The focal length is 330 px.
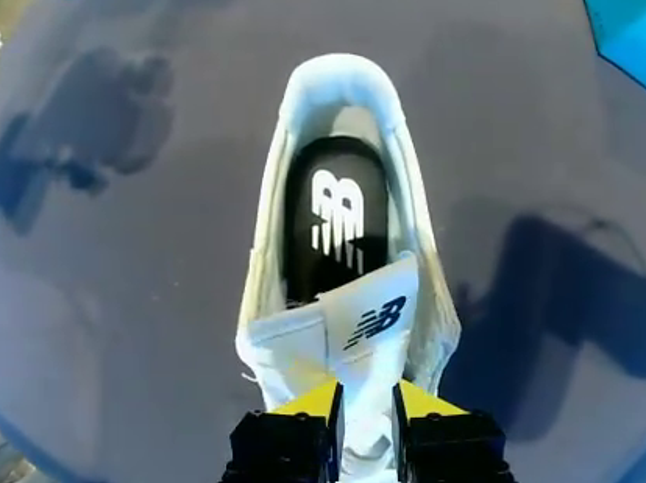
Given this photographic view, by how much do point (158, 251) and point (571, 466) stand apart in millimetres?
415

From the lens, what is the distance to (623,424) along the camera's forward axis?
0.615ft

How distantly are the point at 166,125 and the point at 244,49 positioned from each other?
3.64 inches

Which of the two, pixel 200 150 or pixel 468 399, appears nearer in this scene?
pixel 468 399

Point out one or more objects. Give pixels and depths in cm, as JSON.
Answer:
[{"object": "black insole", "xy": [334, 212], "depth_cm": 18.6}, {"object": "raised white tongue", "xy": [367, 323], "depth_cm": 11.4}]

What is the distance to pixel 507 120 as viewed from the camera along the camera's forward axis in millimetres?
228

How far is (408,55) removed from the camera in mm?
239

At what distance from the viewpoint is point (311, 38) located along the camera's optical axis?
245 mm

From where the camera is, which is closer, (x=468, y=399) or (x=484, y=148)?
(x=468, y=399)

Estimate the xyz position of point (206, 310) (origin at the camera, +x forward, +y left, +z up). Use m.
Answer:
(0.223, 0.085, -0.048)

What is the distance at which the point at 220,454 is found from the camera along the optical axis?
8.24 inches

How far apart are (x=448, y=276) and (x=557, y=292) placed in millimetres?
99

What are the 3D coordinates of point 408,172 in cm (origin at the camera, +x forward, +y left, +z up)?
(13.5, -3.6, 3.0)

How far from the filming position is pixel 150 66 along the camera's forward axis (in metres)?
0.252

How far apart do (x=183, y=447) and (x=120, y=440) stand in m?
0.070

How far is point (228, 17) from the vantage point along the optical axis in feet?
0.832

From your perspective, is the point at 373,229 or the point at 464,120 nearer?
the point at 373,229

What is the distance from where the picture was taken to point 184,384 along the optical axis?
0.217 metres
